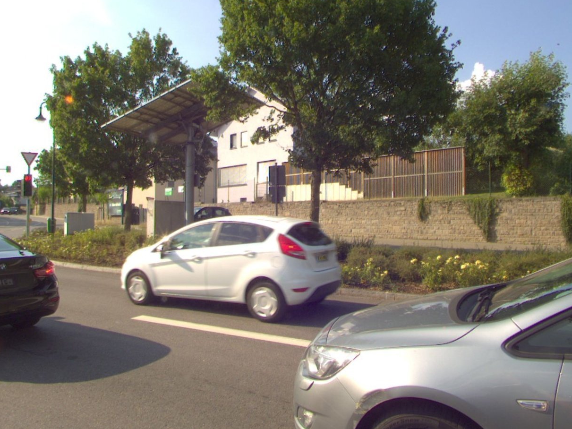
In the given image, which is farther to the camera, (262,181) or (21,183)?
(262,181)

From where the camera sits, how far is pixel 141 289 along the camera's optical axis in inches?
300

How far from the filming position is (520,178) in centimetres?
2214

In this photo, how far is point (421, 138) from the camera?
1086 centimetres

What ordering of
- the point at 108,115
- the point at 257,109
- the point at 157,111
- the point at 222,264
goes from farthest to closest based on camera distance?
the point at 108,115
the point at 157,111
the point at 257,109
the point at 222,264

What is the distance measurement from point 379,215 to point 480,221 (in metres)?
5.42

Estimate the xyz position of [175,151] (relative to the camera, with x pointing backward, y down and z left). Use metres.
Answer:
(-19.42, -2.57, 4.73)

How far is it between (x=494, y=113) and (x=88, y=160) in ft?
53.7

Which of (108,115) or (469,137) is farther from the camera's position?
(469,137)

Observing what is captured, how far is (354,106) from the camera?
9.88m

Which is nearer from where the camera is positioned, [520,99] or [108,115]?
[108,115]

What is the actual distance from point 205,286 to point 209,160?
43.5ft

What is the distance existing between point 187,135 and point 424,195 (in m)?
14.8

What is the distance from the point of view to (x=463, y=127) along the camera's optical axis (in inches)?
914

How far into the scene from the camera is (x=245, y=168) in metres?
41.5

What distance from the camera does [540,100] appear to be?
21182 millimetres

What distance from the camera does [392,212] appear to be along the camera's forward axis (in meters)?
25.2

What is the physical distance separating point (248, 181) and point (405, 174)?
56.3 ft

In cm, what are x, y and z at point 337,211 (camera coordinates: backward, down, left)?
(-2775, -19, -306)

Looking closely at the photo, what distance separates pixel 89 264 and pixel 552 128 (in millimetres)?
20188

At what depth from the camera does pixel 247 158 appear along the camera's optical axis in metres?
41.1

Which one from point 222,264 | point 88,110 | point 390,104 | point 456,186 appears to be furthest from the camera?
point 456,186

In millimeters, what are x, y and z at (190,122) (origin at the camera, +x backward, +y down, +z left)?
(-15378, -2983, 3228)
